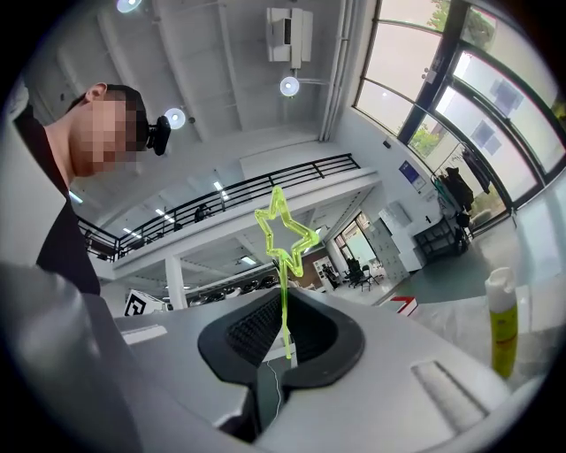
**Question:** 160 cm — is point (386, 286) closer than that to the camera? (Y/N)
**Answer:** N

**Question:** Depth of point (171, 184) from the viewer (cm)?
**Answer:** about 346.5 cm

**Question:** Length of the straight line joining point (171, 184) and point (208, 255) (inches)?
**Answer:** about 102.7 in

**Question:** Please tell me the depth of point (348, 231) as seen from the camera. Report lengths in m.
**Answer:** about 5.645 m

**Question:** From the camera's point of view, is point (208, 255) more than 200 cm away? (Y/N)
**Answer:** Y

